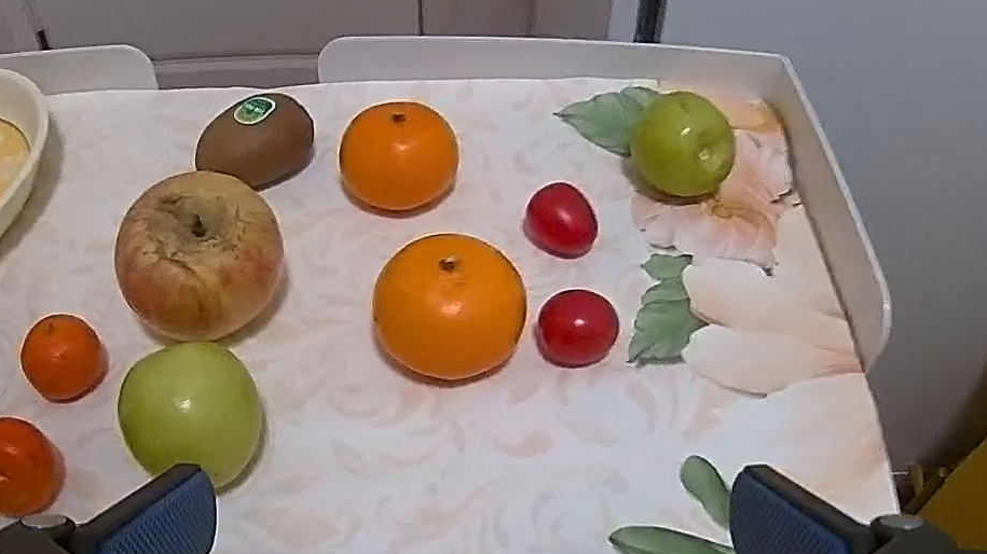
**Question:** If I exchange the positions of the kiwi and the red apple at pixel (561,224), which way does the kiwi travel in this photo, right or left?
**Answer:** Right.

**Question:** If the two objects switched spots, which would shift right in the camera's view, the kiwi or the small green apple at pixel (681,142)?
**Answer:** The kiwi.

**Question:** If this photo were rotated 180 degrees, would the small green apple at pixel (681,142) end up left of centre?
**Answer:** Yes.

